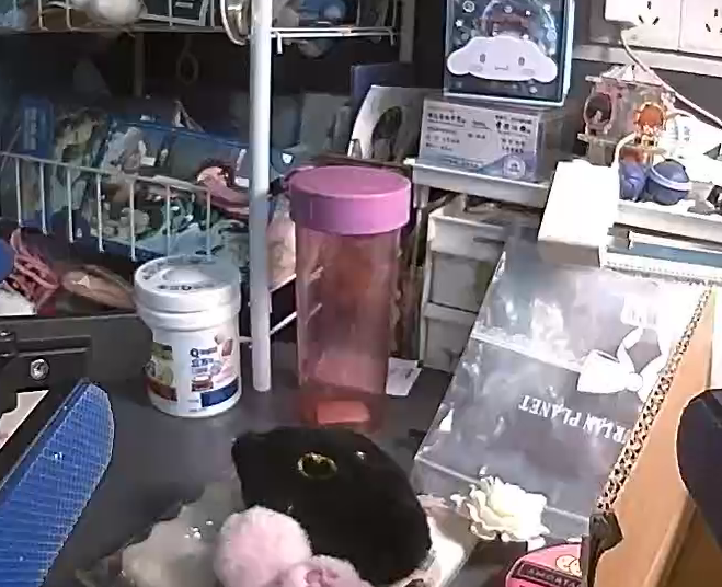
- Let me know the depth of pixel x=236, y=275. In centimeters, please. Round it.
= 44
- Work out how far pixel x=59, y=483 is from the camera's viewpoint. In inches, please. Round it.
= 4
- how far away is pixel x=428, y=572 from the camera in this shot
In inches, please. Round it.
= 12
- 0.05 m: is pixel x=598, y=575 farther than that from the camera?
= Yes.
